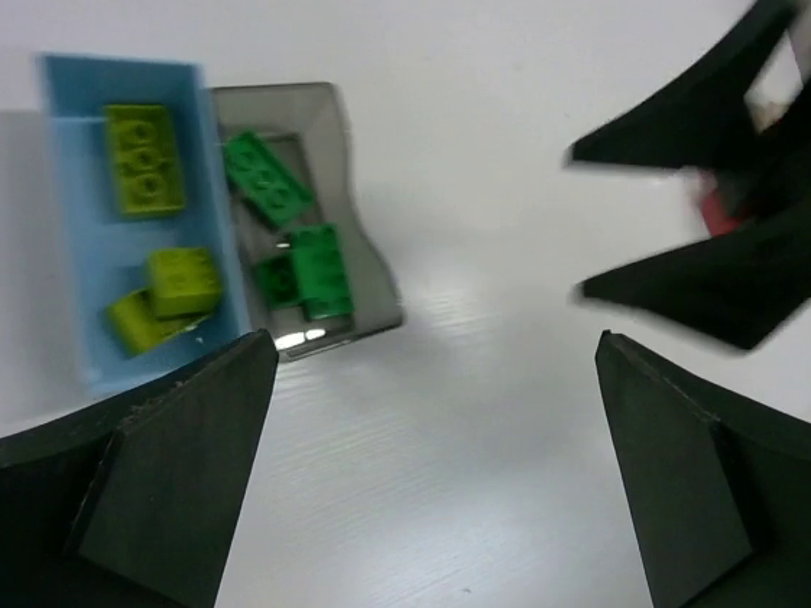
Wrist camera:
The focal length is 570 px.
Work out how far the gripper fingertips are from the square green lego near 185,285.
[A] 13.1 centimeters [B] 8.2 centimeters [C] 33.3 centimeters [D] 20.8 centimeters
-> D
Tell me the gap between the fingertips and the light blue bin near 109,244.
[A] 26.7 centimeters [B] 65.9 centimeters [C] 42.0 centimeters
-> A
